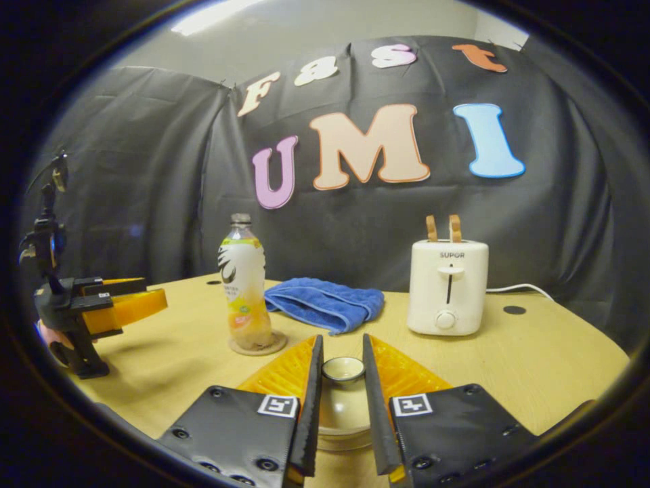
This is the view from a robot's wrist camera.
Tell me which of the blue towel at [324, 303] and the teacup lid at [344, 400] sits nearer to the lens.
The teacup lid
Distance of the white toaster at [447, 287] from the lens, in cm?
30.7 centimetres
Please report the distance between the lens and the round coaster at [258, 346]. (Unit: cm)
30.4 centimetres
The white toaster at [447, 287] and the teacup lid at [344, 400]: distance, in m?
0.288 metres
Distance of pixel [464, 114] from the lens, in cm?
51.5 centimetres
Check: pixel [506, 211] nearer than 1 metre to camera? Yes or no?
Yes
